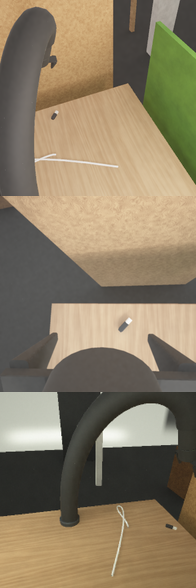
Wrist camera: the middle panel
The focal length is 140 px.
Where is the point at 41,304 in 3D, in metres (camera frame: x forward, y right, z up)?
(1.317, -0.527, -0.092)

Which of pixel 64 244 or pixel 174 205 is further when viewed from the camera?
pixel 64 244

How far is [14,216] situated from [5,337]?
1297 millimetres

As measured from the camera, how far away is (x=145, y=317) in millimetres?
381

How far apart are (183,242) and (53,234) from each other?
424mm

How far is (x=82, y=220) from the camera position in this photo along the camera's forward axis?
0.375 meters

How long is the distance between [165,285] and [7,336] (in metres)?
1.473

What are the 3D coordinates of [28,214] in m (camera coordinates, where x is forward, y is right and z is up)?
(0.356, -0.175, 0.200)

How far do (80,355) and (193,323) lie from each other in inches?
14.87

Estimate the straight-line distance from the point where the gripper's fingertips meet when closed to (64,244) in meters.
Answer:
0.444

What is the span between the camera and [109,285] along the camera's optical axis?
1159 millimetres

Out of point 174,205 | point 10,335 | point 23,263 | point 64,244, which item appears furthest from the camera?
point 23,263

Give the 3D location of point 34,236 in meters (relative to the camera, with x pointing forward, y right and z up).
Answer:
(1.463, -0.658, 0.593)

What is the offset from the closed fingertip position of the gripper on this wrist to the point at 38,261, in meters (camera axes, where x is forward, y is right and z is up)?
(1.265, -0.593, 0.364)

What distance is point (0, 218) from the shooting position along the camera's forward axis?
5.336 feet

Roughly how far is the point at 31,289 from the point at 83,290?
0.537 metres

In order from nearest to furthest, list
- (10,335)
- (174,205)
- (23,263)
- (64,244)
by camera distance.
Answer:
(174,205)
(64,244)
(10,335)
(23,263)

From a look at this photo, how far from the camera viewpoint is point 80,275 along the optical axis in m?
1.262

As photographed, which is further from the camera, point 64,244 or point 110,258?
point 110,258

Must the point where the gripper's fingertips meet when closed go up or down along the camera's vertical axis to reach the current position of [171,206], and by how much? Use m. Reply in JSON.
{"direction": "up", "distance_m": 0.238}

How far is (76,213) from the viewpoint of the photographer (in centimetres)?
34.8

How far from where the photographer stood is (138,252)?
0.554m

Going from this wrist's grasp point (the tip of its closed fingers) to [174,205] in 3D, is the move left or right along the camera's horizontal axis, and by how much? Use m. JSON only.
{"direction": "right", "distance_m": 0.165}

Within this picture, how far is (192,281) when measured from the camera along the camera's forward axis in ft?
3.377

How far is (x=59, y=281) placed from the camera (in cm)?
130.6

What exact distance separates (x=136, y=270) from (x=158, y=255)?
0.199 meters

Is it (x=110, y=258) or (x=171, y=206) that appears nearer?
(x=171, y=206)
